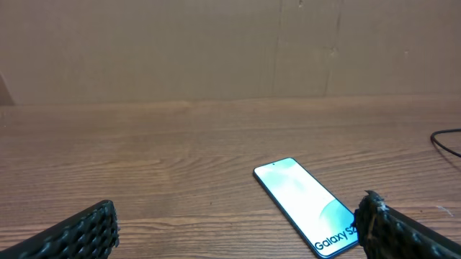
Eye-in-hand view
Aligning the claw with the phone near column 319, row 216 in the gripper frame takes 4 inches to the right and 6 inches down.
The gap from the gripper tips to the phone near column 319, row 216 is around 9 inches.
